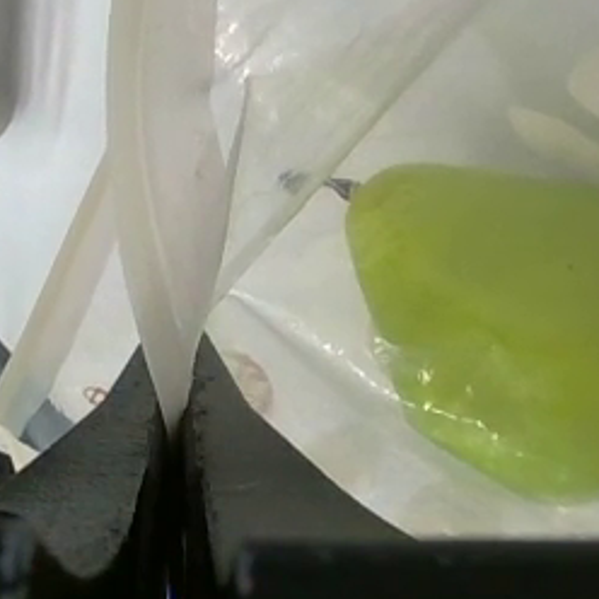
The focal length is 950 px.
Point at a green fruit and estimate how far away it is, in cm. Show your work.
Position in the image: (544, 310)
Edge pixels: (507, 484), (546, 182)
Size in the image = √((546 − 507)² + (484 − 182)²) = 305 px
True size ≈ 7.7 cm
Depth = focal length × true size / size in the image = 950 × 7.7 / 305 = 24.0 cm
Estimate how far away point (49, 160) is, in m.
0.438
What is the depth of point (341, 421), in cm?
33.1
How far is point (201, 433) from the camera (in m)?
0.104
